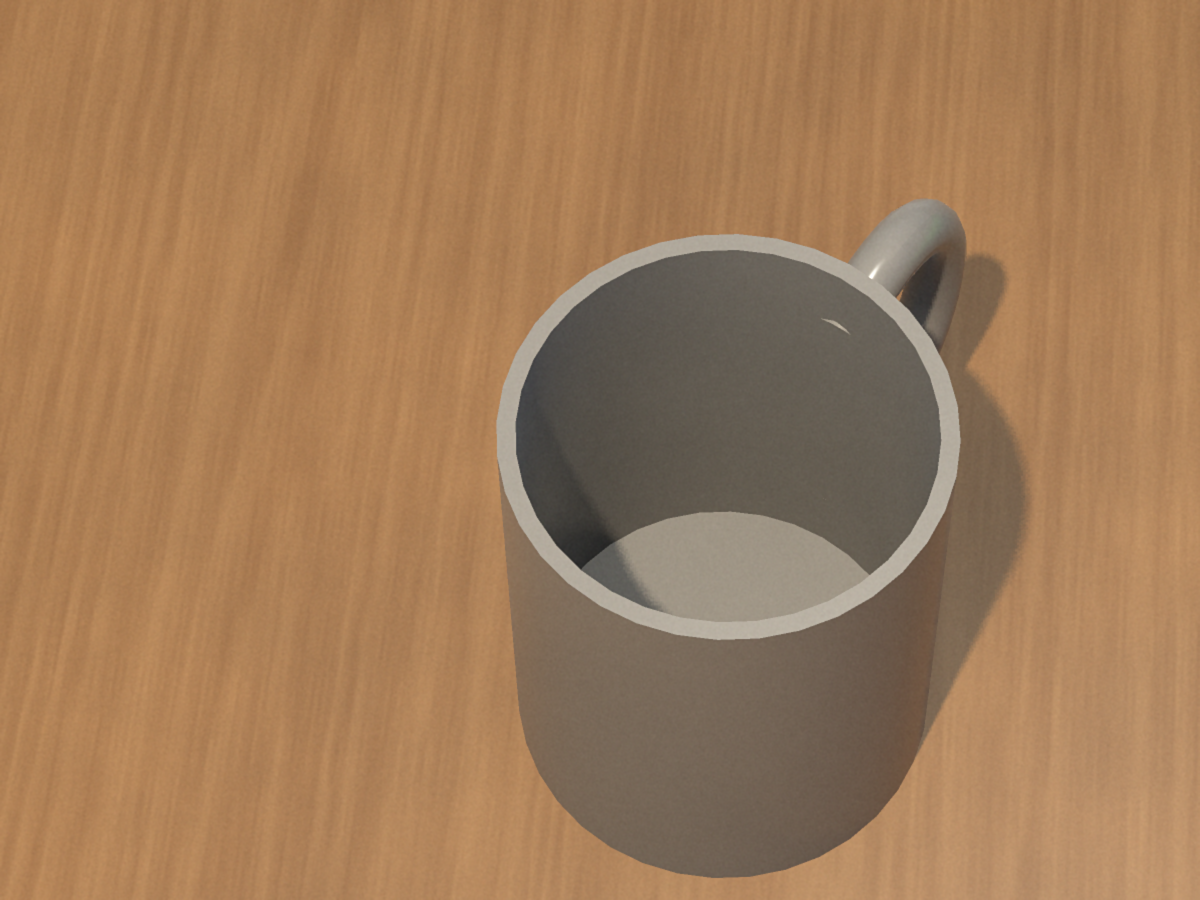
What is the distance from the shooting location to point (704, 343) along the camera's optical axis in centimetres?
65.9

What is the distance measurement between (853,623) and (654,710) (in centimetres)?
3.9

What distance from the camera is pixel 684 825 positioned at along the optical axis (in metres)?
0.664

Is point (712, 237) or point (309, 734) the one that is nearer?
point (712, 237)

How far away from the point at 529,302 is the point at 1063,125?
0.109m

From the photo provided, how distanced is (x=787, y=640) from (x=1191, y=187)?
0.186 meters

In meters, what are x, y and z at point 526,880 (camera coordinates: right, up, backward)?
(-0.013, -0.075, -0.683)

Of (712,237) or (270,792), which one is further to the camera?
(270,792)

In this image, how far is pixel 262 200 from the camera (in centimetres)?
75.1

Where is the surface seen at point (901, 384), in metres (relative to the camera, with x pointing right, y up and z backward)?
(0.049, 0.011, -0.639)

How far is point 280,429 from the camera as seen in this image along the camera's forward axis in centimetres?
72.7

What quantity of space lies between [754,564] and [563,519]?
0.139 feet

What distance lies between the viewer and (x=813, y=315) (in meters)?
0.645

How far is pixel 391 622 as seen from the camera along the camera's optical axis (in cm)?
70.7

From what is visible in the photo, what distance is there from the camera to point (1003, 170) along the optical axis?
2.465 ft

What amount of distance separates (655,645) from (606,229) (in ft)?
0.518

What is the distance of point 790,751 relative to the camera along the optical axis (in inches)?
25.17

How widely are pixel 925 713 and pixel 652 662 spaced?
0.091 metres

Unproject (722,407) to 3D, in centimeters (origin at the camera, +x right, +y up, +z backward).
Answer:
(2.1, 0.7, -67.9)

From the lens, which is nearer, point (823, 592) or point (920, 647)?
point (920, 647)

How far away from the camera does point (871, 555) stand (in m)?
0.699
